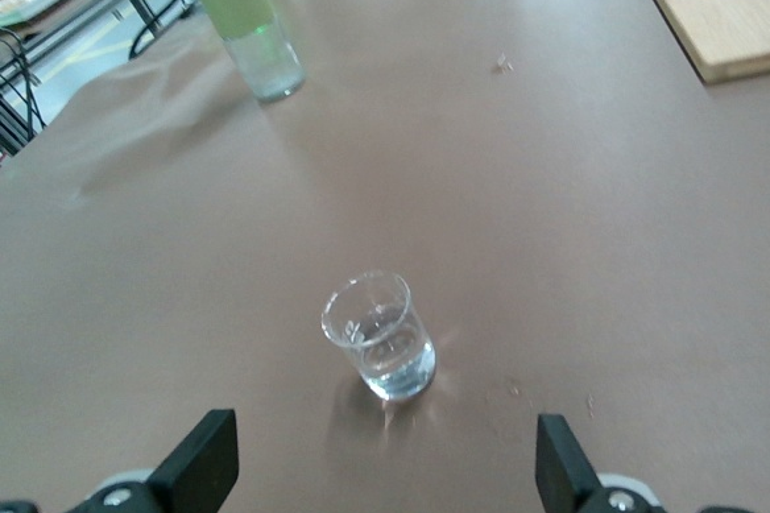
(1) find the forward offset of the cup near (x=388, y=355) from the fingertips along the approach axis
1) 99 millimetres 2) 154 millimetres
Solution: 1) 99 millimetres
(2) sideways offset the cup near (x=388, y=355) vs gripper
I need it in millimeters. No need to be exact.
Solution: left 7 millimetres
